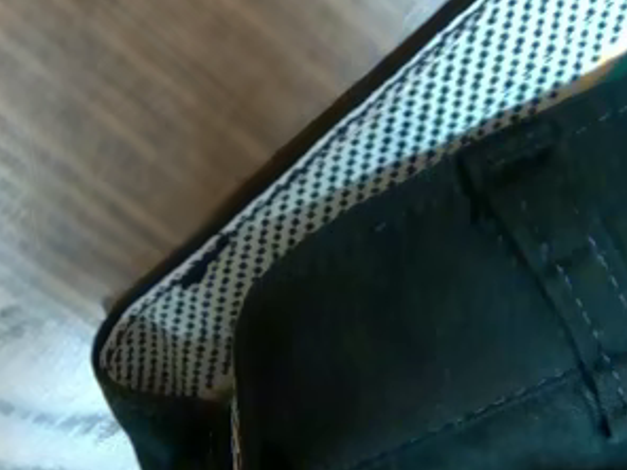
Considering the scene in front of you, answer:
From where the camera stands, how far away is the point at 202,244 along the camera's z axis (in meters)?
0.10

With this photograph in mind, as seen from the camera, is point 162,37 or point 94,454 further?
point 94,454

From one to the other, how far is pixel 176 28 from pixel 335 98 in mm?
23

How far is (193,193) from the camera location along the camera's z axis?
9.7cm

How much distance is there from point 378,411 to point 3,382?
0.195 ft

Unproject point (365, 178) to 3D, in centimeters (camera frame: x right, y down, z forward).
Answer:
(0.7, -0.8, 9.7)

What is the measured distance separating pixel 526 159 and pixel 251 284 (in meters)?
0.04

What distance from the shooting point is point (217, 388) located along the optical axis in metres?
0.11

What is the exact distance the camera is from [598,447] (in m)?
0.11

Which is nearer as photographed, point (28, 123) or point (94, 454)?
point (28, 123)

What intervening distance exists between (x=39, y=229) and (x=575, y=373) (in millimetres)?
82

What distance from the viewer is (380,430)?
108mm

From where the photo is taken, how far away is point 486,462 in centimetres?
11.2

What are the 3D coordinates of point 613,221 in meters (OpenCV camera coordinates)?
(0.041, -0.002, 0.101)

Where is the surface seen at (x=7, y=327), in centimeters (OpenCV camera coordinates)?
(-4.7, 1.4, 10.2)

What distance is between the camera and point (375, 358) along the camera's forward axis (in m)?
0.10

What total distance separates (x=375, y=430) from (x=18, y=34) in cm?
7.8

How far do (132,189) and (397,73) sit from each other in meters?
0.04

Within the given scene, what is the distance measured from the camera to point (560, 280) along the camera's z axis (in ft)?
0.34

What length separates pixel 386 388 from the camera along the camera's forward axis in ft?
0.35
